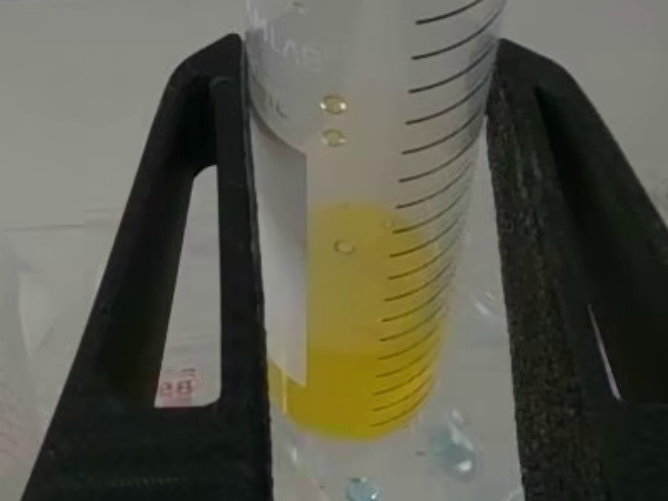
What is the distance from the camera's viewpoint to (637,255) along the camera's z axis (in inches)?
3.83

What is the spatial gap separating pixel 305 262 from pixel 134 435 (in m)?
0.058

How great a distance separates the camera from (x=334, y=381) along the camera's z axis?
0.150 m

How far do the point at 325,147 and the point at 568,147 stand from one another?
0.027 meters

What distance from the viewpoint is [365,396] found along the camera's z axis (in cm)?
15.2

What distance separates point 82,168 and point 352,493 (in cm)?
13.8

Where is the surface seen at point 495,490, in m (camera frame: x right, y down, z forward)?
(0.040, 0.059, 0.280)

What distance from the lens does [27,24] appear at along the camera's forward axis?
386 millimetres

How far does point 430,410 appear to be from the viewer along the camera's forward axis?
0.966ft

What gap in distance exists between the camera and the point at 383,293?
137 millimetres

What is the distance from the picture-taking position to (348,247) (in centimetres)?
13.1

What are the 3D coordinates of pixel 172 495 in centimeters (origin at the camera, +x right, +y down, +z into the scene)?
(-1.1, 1.6, 7.5)

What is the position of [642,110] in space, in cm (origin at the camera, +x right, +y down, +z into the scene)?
(10.8, -5.0, 38.1)

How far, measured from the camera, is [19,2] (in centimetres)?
39.2

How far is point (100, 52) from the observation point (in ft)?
1.241
